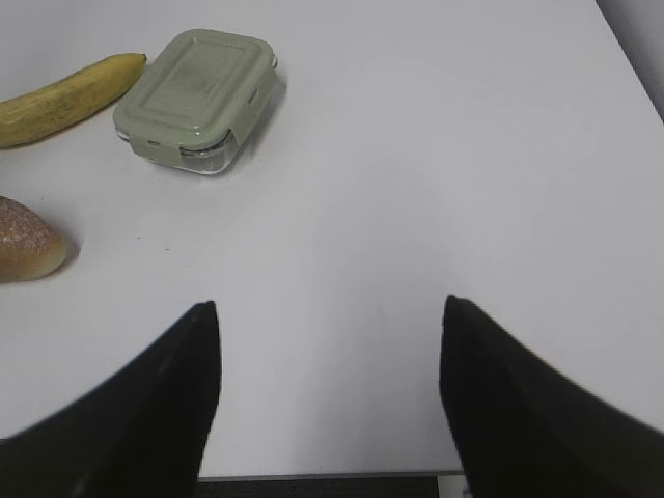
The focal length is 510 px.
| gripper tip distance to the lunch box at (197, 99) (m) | 0.343 |
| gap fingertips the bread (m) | 0.326 |
